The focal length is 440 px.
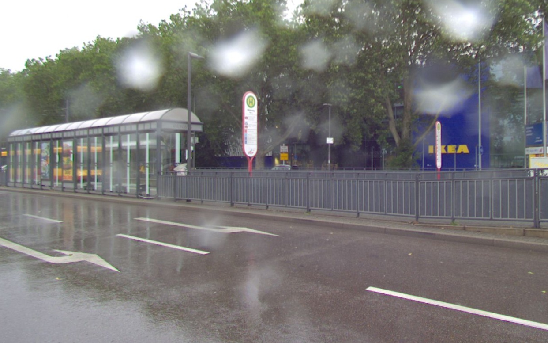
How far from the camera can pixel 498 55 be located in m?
26.2

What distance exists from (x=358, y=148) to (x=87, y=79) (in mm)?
35523

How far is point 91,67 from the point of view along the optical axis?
202ft

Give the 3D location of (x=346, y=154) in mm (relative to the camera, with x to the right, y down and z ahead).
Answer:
(10216, -2334, 60966)

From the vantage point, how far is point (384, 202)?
882 cm

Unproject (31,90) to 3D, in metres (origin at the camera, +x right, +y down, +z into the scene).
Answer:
(-33.21, -10.87, 63.47)

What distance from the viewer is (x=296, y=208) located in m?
10.7

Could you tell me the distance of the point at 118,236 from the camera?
19.0 m

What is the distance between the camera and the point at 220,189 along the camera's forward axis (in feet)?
41.5

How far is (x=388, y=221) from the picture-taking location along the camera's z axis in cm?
876

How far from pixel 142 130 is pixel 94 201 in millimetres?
3369

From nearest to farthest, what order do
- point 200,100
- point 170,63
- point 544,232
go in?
point 544,232, point 170,63, point 200,100

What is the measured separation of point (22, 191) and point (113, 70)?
32663 millimetres

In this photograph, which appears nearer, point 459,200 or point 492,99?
point 459,200

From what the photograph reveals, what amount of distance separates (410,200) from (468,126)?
52.8 m

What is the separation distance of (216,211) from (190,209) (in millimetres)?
1170

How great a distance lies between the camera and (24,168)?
2520cm

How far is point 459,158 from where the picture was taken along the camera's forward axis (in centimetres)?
5661

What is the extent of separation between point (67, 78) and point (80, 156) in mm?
45630

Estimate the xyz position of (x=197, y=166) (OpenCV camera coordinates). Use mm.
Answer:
(-12136, -833, 71572)

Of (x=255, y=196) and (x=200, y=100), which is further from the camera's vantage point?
(x=200, y=100)

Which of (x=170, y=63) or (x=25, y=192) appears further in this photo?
(x=170, y=63)

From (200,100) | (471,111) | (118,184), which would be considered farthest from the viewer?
(471,111)
